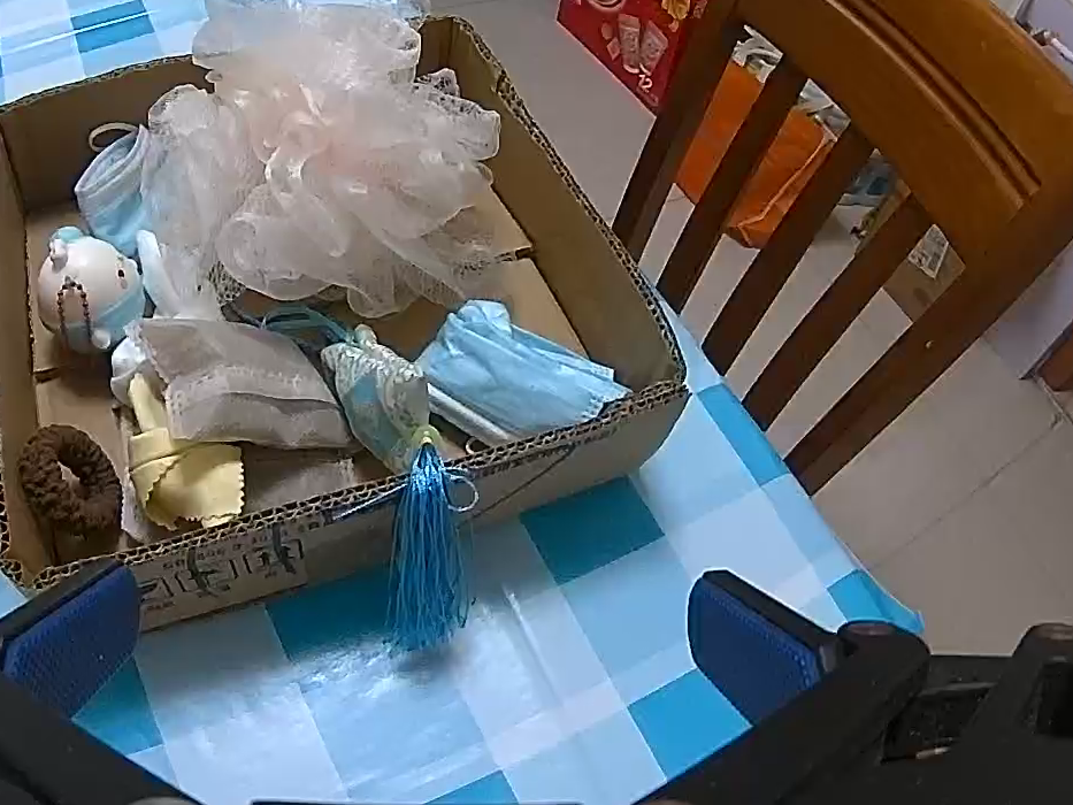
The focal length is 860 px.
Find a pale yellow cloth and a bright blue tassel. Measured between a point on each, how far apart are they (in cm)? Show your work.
Pale yellow cloth: at (188, 484), depth ≈ 29.7 cm
Bright blue tassel: at (430, 552), depth ≈ 27.9 cm
Offset in the image plane ≈ 8.8 cm
Depth offset = 29.7 - 27.9 = 1.8 cm
Distance = √(offset in the image plane² + depth offset²) = √(8.8² + 1.8²) = 9.0 cm
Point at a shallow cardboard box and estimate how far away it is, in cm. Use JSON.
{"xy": [330, 565], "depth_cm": 31.1}
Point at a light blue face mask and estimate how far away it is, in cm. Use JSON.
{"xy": [514, 378], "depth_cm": 33.4}
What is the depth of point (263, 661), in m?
0.310
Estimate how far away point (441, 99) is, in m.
0.344
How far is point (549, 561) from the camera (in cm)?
34.2
